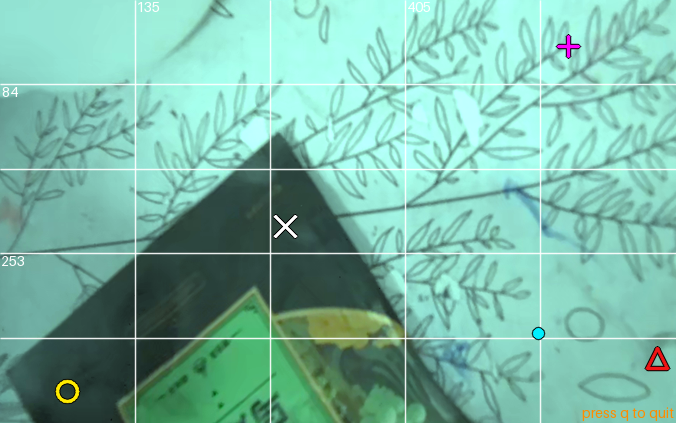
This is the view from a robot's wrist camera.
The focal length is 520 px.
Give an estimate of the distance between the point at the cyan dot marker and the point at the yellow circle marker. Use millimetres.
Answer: ~104 millimetres
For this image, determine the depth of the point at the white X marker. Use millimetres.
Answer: ~109 millimetres
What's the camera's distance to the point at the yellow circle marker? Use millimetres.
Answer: ~126 millimetres
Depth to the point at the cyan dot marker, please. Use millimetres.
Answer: ~90 millimetres
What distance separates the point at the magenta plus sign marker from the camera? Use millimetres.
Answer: ~91 millimetres
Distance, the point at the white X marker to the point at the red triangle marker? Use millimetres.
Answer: ~74 millimetres
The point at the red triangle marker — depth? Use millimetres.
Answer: ~82 millimetres
